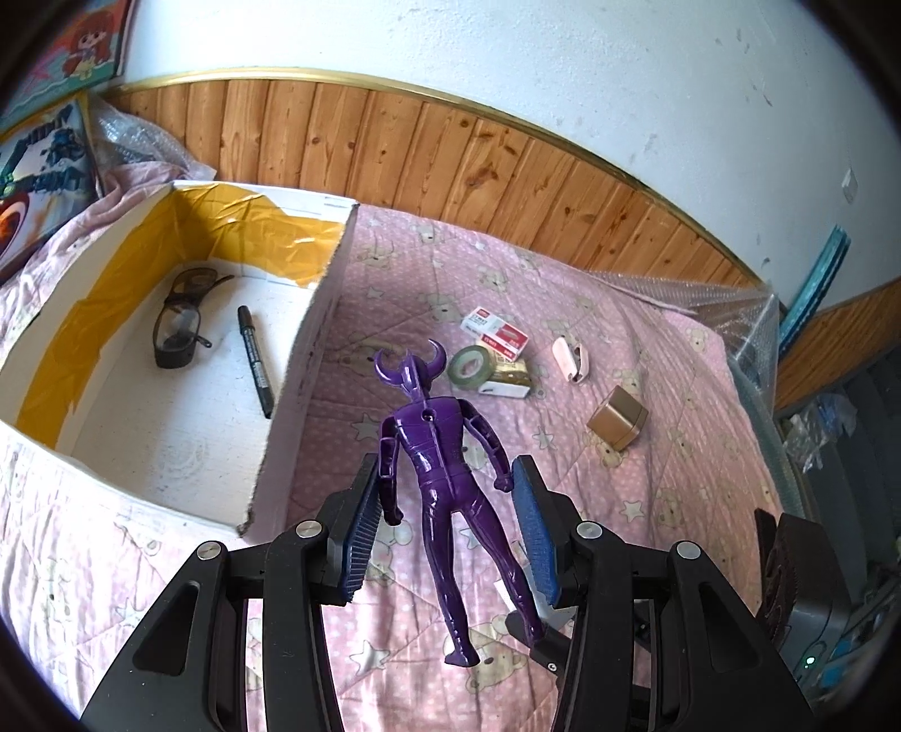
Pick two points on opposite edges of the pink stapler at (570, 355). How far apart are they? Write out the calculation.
Physical size ≈ 6.4 cm
Opposite edges: (560, 336), (583, 381)
Size in pixels = √((583 − 560)² + (381 − 336)²) = 51 px
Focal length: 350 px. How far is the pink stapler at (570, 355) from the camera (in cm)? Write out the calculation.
Distance from the camera = focal length × physical size ÷ size in pixels = 350 × 6.4 ÷ 51 = 43.9 cm
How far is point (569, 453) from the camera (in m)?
0.339
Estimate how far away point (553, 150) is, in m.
0.482
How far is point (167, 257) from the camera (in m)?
0.286
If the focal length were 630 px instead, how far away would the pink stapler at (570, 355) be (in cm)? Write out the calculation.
Distance from the camera = focal length × physical size ÷ size in pixels = 630 × 6.4 ÷ 51 = 79.1 cm
